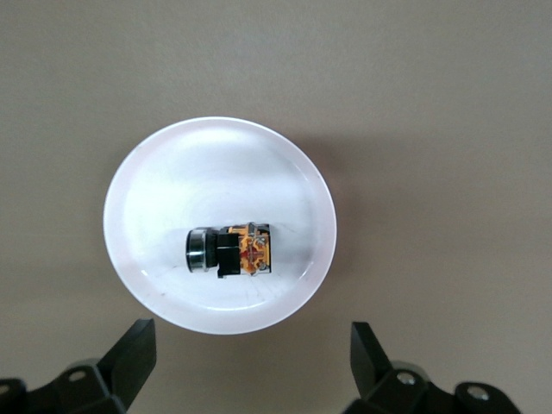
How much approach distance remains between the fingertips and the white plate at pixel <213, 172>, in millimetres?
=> The white plate at pixel <213, 172>: 115 millimetres.
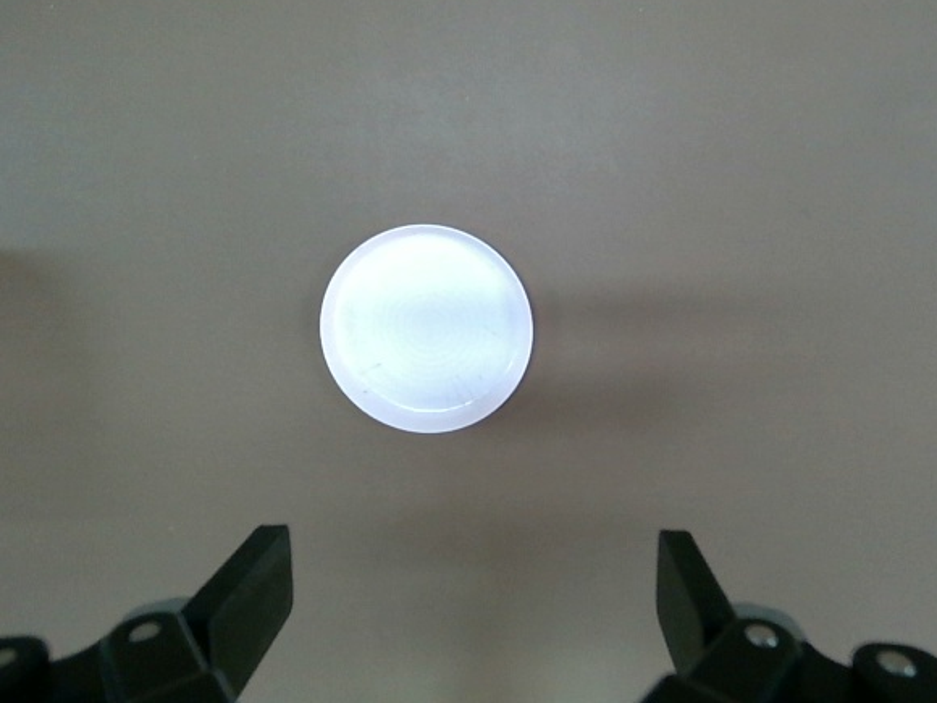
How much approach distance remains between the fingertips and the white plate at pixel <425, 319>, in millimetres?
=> The white plate at pixel <425, 319>: 399 millimetres.
